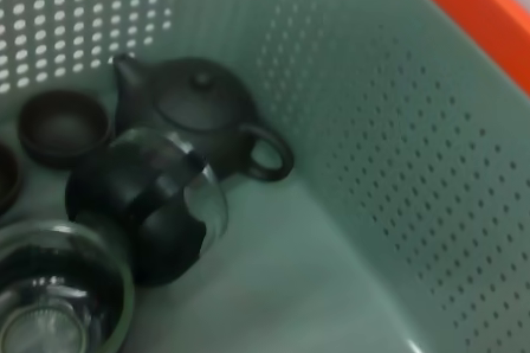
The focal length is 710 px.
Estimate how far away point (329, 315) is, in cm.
38.6
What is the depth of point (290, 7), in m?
0.385
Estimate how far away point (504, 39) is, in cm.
29.3
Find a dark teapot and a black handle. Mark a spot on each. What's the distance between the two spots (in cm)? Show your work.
Dark teapot: at (194, 97), depth: about 38.9 cm
Black handle: at (262, 133), depth: about 40.7 cm
Difference in the image plane: about 4.0 cm
Depth difference = 40.7 - 38.9 = 1.8 cm
Total distance = sqrt(difference in the image plane^2 + depth difference^2) = sqrt(4.0^2 + 1.8^2) = 4.4 cm
